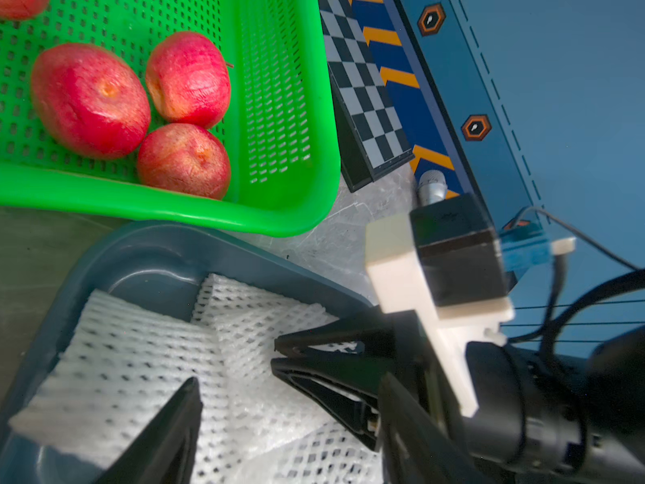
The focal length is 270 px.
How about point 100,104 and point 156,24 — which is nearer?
point 100,104

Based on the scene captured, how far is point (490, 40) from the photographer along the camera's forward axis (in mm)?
472

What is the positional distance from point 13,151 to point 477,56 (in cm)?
61.4

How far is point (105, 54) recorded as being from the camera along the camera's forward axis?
0.14m

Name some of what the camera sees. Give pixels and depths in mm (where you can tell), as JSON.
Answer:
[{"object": "green basket", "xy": [281, 126], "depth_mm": 234}, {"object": "dark blue tray", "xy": [148, 247]}]

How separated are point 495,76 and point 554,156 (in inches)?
6.20

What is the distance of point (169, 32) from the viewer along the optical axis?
0.23 m

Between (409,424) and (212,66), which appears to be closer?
(409,424)

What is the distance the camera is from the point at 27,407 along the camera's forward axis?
0.09 m

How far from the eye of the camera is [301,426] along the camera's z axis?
0.593 feet

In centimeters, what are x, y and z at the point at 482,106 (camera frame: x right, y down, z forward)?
(27.8, -22.4, 50.9)

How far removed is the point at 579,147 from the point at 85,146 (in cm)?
63.7

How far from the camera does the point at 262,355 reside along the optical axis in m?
0.19

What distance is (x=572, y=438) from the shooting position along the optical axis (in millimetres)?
146

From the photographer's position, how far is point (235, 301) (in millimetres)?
199

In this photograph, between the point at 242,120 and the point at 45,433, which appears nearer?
the point at 45,433

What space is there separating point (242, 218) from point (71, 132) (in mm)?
112

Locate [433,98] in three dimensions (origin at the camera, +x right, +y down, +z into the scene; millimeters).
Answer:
(208, -256, 540)
